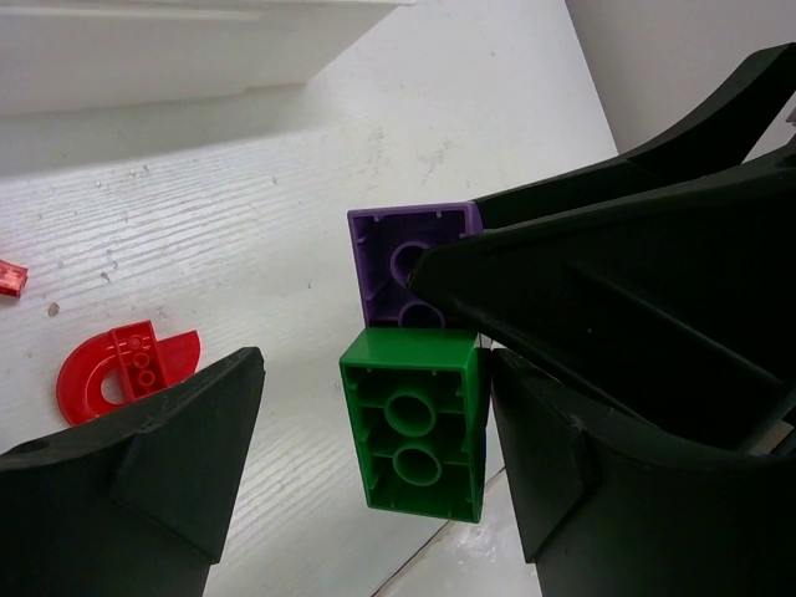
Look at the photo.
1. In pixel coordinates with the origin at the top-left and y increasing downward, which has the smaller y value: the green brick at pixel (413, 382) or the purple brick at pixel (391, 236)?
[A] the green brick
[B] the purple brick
[B] the purple brick
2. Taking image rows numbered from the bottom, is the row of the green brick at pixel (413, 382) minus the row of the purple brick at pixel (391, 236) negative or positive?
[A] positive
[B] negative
[B] negative
